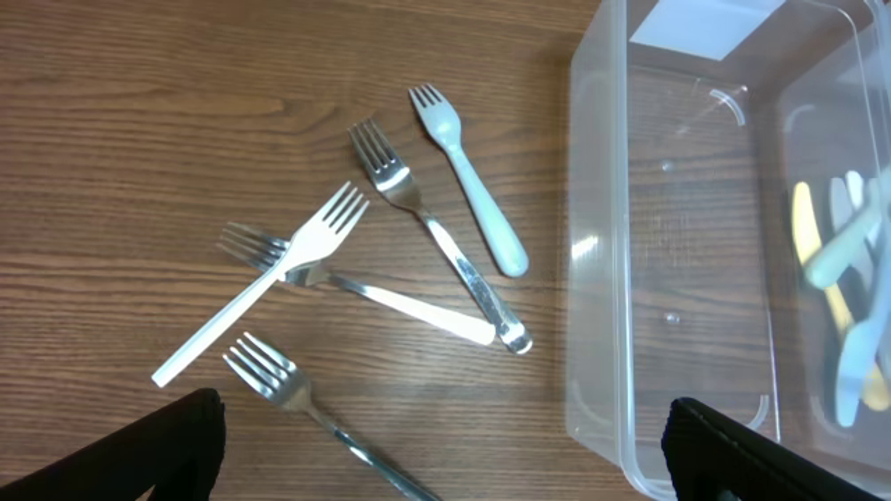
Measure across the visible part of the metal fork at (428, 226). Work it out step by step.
Physical size ≈ 19.9 cm
Edges: (354, 127), (523, 353)
Size in pixels = √((523 − 354)² + (353 − 127)²) = 282 px
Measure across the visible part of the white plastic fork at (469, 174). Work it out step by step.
Physical size ≈ 15.7 cm
Edges: (423, 87), (522, 274)
Size in pixels = √((522 − 423)² + (274 − 87)²) = 212 px
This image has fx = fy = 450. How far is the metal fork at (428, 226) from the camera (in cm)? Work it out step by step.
Distance from the camera = focal length × physical size ÷ size in pixels = 450 × 19.9 ÷ 282 = 31.8 cm
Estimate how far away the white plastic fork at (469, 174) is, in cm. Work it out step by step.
Distance from the camera = focal length × physical size ÷ size in pixels = 450 × 15.7 ÷ 212 = 33.3 cm
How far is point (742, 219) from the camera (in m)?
0.357
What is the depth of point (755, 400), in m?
0.324
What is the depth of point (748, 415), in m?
0.321
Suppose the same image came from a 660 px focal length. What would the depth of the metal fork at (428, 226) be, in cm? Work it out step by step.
Distance from the camera = focal length × physical size ÷ size in pixels = 660 × 19.9 ÷ 282 = 46.6 cm
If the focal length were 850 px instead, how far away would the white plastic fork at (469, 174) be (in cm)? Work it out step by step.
Distance from the camera = focal length × physical size ÷ size in pixels = 850 × 15.7 ÷ 212 = 62.9 cm
